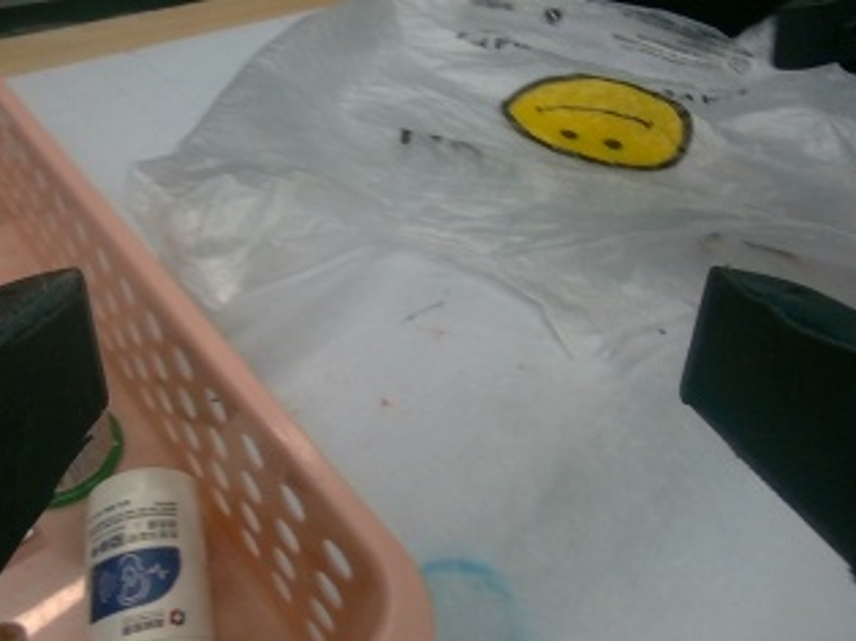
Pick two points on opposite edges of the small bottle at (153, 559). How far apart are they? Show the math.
True span: about 3.0 cm
Endpoints: (85, 559), (205, 559)
Apparent span = 205 - 85 = 120 px
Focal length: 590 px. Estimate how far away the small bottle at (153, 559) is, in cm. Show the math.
Depth = focal length * true span / apparent span = 590 * 3.0 / 120 = 14.8 cm
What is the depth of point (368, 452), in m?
0.211
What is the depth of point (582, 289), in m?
0.280
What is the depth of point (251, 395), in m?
0.123
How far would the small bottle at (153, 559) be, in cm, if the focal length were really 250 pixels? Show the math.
Depth = focal length * true span / apparent span = 250 * 3.0 / 120 = 6.2 cm
